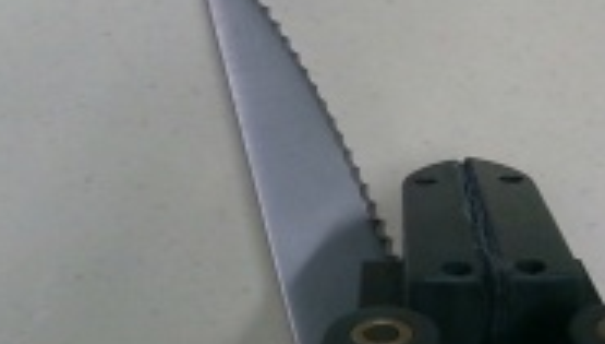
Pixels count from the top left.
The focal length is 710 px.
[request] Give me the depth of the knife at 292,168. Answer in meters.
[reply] Maybe 0.106 m.
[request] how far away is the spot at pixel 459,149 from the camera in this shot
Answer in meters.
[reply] Roughly 0.114 m.
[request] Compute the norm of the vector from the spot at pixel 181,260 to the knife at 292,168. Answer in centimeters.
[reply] Best guess: 2.1 cm.
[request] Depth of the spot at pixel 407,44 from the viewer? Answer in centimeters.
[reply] About 12.0 cm from the camera.
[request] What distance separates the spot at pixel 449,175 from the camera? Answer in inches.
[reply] Roughly 3.9 in from the viewpoint.
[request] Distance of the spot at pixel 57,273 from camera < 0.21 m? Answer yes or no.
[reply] yes
